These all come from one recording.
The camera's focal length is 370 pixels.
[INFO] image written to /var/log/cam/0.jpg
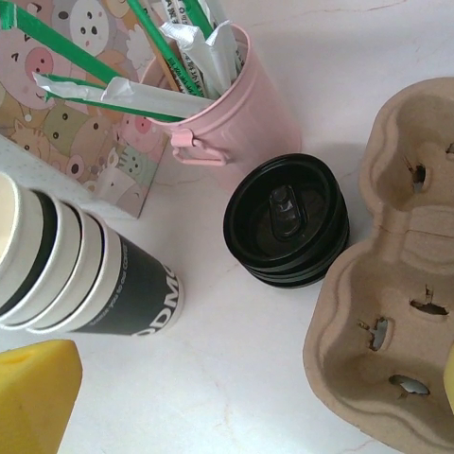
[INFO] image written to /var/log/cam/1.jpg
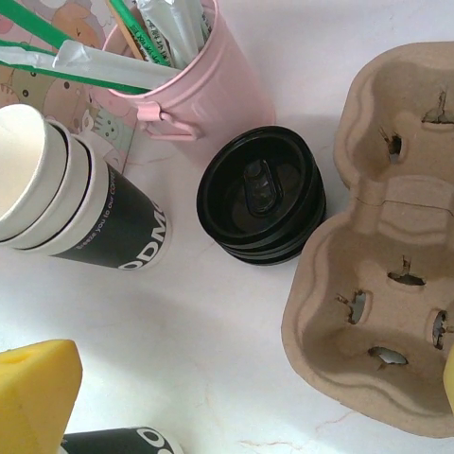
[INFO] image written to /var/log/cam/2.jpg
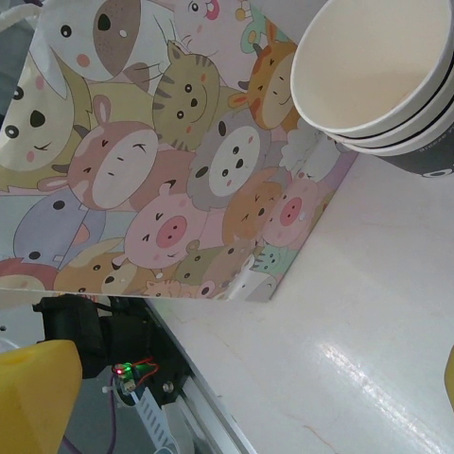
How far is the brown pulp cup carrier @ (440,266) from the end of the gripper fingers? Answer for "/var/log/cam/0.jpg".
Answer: 13.8 centimeters.
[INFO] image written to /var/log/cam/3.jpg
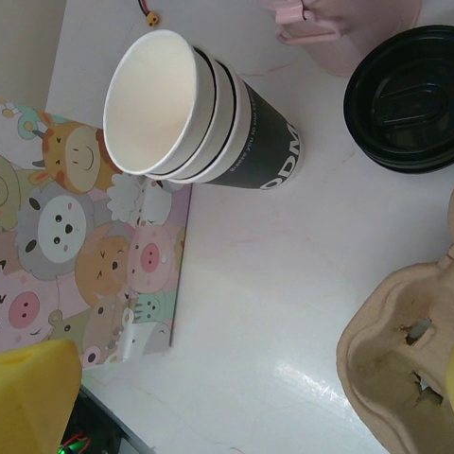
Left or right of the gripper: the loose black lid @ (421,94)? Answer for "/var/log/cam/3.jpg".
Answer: Right.
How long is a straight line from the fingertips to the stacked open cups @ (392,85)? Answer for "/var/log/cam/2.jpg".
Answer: 21.6 centimeters.
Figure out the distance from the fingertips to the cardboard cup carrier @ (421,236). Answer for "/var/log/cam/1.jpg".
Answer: 13.1 centimeters.
